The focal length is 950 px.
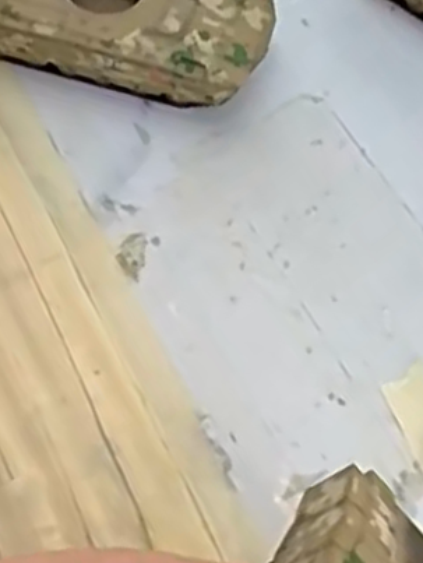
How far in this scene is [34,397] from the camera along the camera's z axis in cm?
24.4

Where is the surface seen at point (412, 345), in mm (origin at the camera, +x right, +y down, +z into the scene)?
(56, 18, 270)

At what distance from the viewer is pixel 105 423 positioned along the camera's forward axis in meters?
0.243

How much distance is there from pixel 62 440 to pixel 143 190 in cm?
8.3

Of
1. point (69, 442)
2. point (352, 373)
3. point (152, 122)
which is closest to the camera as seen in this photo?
point (69, 442)

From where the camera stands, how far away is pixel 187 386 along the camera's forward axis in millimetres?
257

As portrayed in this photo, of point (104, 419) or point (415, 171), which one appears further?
point (415, 171)

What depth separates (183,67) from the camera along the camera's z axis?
0.909 feet

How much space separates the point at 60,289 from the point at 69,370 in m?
0.024

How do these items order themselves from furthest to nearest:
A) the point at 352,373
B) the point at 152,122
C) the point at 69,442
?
the point at 152,122 → the point at 352,373 → the point at 69,442

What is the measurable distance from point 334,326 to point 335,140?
0.063 metres

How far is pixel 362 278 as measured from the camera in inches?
10.98

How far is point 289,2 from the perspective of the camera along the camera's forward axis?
1.056 feet

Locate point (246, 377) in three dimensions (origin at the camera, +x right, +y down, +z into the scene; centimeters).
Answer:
(0.9, 2.6, 26.1)

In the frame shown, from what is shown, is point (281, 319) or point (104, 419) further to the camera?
point (281, 319)

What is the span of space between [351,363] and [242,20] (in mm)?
109

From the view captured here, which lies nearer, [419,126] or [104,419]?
[104,419]

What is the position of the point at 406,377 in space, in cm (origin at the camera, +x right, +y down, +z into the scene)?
(5.3, 2.6, 26.5)

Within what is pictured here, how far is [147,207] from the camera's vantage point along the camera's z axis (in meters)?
0.283

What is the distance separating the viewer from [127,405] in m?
0.249

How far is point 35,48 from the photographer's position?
0.285 m

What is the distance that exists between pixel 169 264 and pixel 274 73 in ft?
0.252

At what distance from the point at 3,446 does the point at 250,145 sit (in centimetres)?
11.9
